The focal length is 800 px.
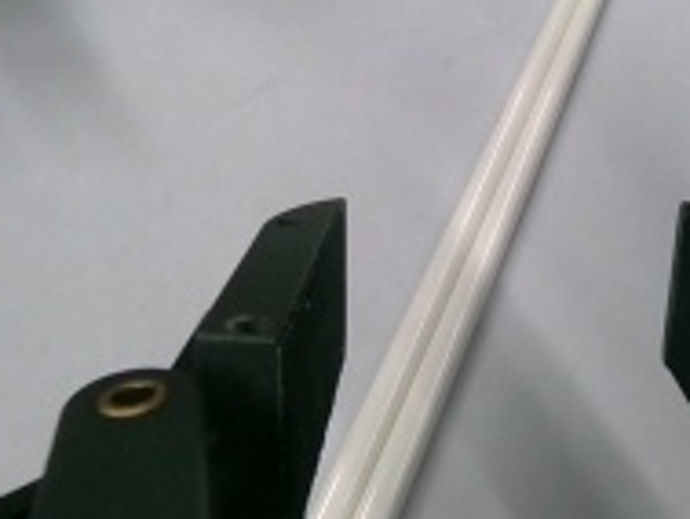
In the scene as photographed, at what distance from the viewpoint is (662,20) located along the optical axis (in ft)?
0.57

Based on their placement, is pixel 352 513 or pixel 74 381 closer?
pixel 352 513

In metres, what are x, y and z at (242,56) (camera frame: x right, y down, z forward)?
(-0.025, -0.050, 0.195)

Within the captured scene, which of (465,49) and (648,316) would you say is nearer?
(648,316)

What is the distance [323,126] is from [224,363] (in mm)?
118

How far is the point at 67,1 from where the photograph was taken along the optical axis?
8.49 inches

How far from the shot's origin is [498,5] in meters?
0.19

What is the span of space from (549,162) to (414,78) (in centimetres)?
3.8

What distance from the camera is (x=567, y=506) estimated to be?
0.14 metres

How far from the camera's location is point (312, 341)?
0.08m

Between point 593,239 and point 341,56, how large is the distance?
7.5 centimetres

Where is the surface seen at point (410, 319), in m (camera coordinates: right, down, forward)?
(0.013, 0.012, 0.157)

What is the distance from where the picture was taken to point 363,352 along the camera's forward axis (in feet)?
0.51

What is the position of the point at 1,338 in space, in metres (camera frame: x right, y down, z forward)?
(-0.071, 0.016, 0.176)

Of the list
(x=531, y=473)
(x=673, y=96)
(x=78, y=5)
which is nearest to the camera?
(x=531, y=473)

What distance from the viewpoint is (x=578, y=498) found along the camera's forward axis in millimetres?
137

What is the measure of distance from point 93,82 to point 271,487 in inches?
6.06

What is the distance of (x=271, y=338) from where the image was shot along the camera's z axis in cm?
7.0

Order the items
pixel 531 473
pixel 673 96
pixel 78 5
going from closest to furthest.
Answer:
1. pixel 531 473
2. pixel 673 96
3. pixel 78 5

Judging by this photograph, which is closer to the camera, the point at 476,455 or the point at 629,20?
the point at 476,455

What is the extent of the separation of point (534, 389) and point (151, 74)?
0.12m

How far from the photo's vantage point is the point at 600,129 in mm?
165

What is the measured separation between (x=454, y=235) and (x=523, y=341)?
0.03 m
